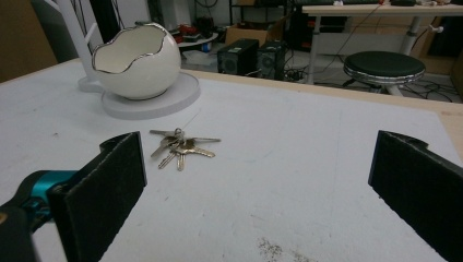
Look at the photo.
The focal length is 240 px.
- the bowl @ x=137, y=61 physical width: 12.5 centimetres.
